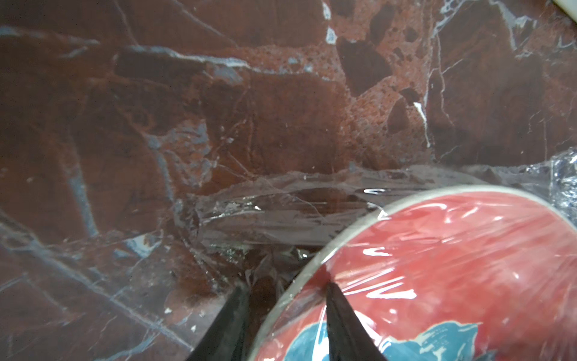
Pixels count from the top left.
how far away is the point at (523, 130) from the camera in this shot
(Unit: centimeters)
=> The z-distance from the camera to the point at (523, 130) is 14.0 centimeters.
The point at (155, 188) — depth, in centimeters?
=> In camera coordinates, the point at (155, 188) has a depth of 8.4 centimeters.
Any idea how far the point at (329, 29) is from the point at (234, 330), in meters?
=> Going straight from the point at (329, 29) to the point at (234, 330) covers 0.121 meters.
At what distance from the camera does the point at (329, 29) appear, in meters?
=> The point at (329, 29) appears at a camera distance of 0.092 meters.
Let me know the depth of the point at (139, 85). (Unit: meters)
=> The point at (139, 85) sits 0.077 meters from the camera.
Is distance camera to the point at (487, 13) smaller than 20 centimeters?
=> Yes.
